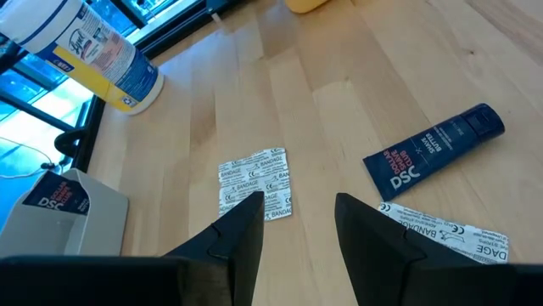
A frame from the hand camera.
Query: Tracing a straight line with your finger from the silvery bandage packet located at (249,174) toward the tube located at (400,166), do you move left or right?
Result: right
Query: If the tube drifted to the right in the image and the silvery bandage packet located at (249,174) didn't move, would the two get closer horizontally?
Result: no
